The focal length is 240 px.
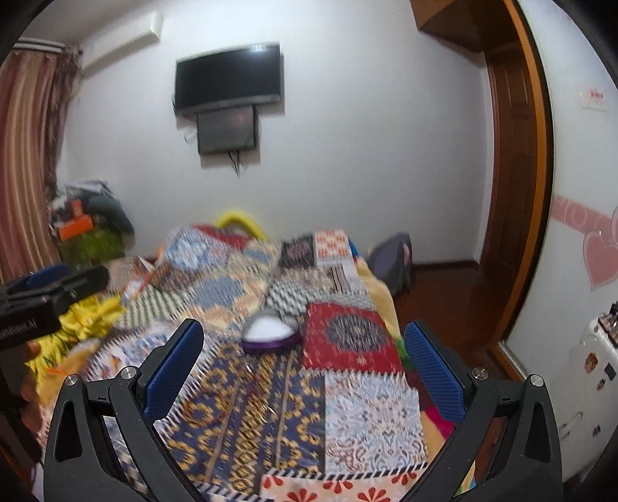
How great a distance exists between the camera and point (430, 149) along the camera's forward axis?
1440 mm

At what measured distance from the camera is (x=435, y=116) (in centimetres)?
133.7

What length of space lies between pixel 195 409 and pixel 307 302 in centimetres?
32.0

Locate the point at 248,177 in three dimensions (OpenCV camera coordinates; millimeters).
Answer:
(-350, -519, 1498)

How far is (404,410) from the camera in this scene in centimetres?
23.1

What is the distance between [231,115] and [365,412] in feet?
5.160

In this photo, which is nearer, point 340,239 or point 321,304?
point 321,304

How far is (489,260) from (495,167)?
2.588ft

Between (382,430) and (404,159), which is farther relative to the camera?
(404,159)

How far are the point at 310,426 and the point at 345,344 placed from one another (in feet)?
0.529

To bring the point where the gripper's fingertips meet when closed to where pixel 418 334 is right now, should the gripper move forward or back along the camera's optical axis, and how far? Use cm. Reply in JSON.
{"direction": "back", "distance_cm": 2.7}

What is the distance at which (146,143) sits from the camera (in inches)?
52.65

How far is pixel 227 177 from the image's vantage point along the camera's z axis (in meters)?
1.491

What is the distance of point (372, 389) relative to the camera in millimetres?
263

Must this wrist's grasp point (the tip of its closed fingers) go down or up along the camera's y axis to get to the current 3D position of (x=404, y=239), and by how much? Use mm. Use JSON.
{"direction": "up", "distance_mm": 143}

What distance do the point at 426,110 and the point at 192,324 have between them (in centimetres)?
189.5

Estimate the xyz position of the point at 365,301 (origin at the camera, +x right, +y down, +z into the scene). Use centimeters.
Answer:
(15.7, 11.1, 55.9)

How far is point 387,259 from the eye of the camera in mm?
1493

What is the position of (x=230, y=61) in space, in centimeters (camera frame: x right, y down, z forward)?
(-46.0, -125.2, 111.6)

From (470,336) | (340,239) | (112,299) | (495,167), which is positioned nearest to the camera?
(112,299)

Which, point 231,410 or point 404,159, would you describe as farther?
point 404,159

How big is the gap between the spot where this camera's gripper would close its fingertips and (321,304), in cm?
36.9

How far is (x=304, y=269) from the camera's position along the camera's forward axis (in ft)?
2.687

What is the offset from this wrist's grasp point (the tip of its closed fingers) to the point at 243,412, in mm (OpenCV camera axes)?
(-74, 162, 118)

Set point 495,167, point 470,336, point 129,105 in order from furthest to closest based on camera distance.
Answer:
point 495,167, point 129,105, point 470,336

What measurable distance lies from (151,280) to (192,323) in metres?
0.666

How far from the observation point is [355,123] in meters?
1.377
